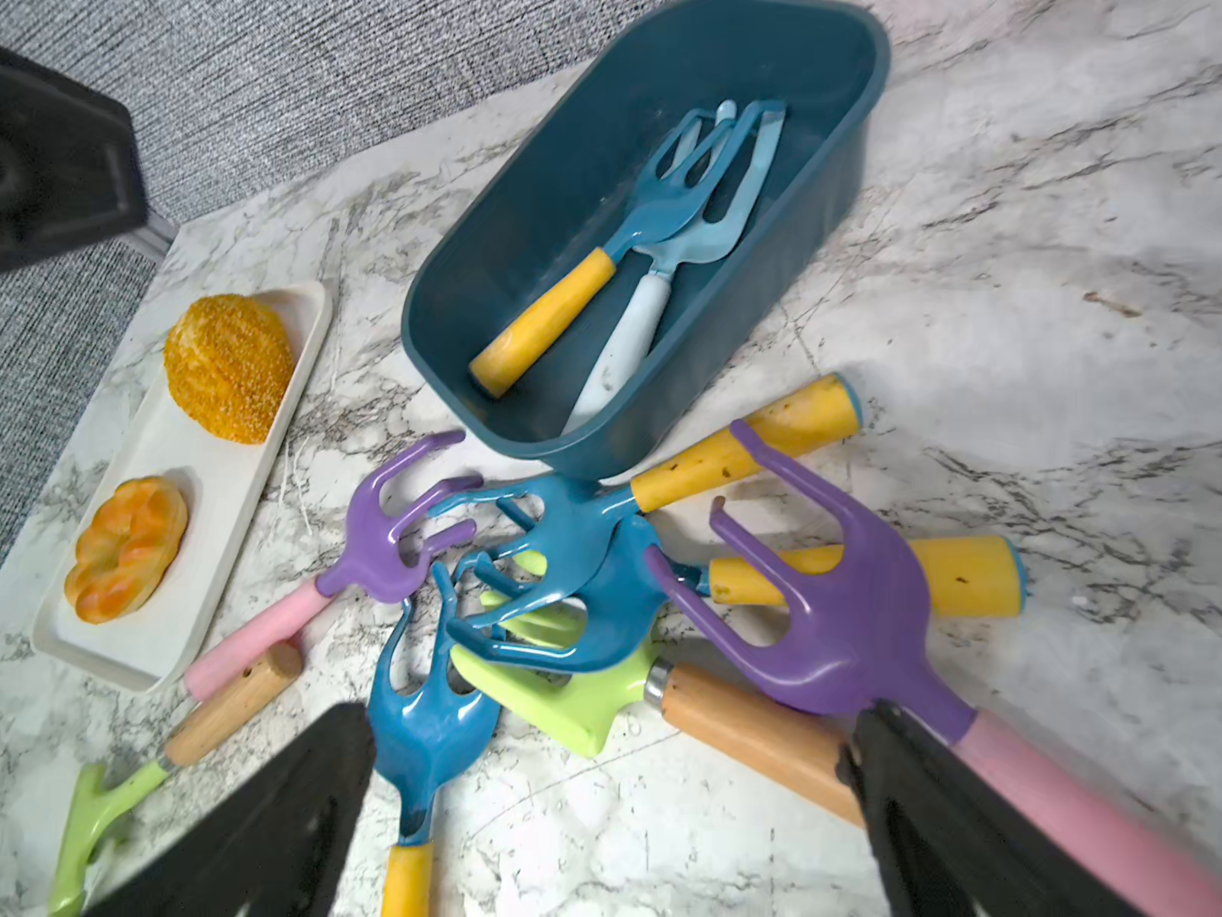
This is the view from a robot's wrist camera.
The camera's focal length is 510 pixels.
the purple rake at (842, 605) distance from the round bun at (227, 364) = 43 cm
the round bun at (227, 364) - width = 10 cm
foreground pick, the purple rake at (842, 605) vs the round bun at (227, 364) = the purple rake
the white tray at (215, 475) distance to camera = 42 cm
